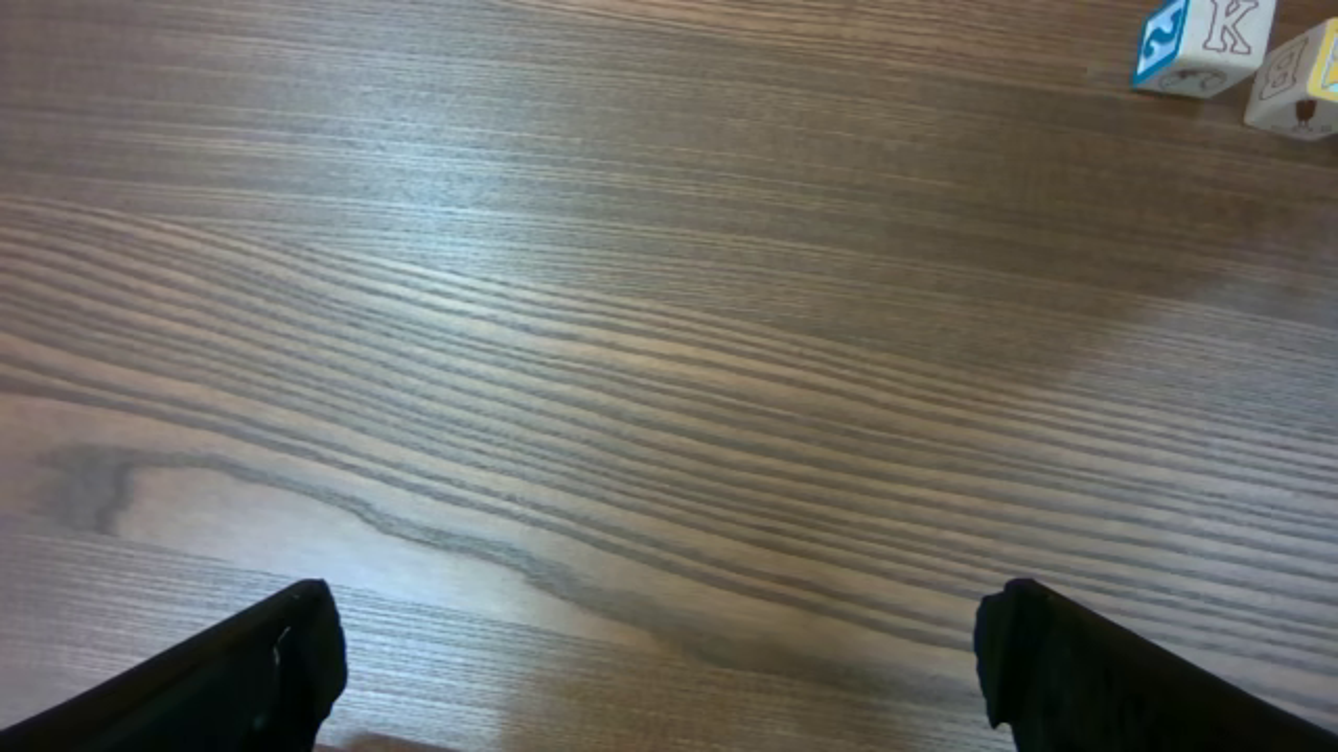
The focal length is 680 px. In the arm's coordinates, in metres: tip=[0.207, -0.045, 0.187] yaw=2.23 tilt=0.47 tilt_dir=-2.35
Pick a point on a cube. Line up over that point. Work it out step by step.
Cube: at (1205, 34)
Where the gripper would land: (699, 460)
Offset right in the image: about 0.188 m
Offset up in the image: about 0.164 m
Image right, in the arm's axes = (cos(yaw), sin(yaw)) = (cos(2.23), sin(2.23)) = (-0.612, 0.790)
Image up, in the arm's axes = (-sin(yaw), cos(yaw)) = (-0.790, -0.612)
Move = offset right * image right + offset up * image up = 0.188 * (-0.612, 0.790) + 0.164 * (-0.790, -0.612) = (-0.245, 0.048) m
Goal = tip + move = (0.207, -0.045) + (-0.245, 0.048) = (-0.038, 0.003) m
Length of the move = sqrt((-0.245)^2 + 0.048^2) = 0.250 m
Lined up before the move (within 0.02 m)? 0.250 >= 0.02, so no
